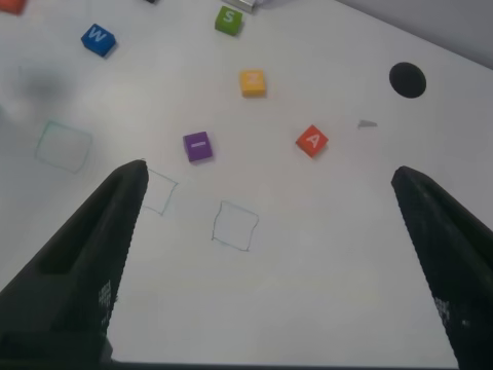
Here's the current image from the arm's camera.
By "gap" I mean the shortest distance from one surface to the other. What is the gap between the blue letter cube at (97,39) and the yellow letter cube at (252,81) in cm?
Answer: 16.7 centimetres.
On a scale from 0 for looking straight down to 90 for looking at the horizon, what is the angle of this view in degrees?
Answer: 16 degrees.
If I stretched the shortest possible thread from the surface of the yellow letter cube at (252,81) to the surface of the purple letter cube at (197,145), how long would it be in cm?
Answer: 7.7 centimetres.
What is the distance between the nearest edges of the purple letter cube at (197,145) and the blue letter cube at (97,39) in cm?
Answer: 15.3 centimetres.
